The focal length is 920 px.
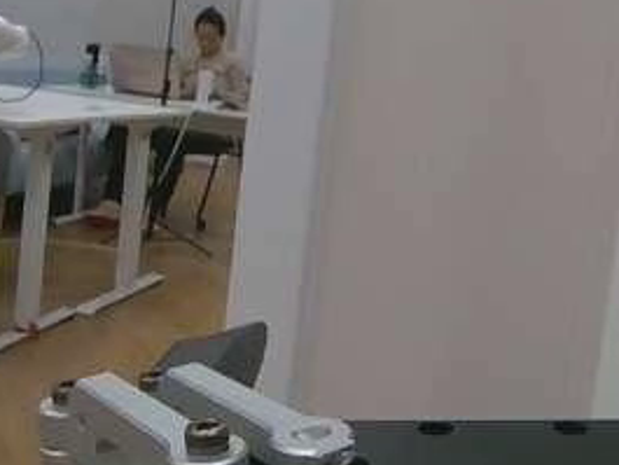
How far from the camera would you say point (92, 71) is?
4389 mm

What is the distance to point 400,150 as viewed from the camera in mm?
637

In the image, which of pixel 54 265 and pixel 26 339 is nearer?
pixel 26 339

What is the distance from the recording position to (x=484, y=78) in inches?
24.09

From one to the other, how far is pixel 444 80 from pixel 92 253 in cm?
376.1

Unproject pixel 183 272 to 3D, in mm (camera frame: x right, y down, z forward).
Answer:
(-531, 160, 4094)

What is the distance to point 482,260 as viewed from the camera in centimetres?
63.4

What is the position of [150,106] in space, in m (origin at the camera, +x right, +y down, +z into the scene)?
(-0.656, -0.535, 3.914)

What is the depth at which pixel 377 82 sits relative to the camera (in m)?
0.634

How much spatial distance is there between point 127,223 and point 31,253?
2.116 feet

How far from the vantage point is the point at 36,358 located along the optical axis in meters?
2.964

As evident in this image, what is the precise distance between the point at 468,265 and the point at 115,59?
4.117 m

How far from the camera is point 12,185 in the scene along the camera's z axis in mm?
4206

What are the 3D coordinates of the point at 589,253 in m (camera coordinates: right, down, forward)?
(0.191, 0.015, 0.610)

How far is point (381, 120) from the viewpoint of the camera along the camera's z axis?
25.10 inches

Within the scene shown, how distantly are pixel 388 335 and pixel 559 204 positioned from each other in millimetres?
154

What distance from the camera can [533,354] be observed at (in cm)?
63.4

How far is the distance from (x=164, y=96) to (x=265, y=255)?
11.647ft

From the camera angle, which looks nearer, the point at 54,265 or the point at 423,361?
the point at 423,361

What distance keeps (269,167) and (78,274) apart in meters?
3.372

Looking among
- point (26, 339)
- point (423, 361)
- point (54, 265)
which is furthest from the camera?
point (54, 265)

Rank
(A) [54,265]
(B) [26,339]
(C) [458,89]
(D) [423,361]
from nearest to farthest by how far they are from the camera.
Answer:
(C) [458,89], (D) [423,361], (B) [26,339], (A) [54,265]
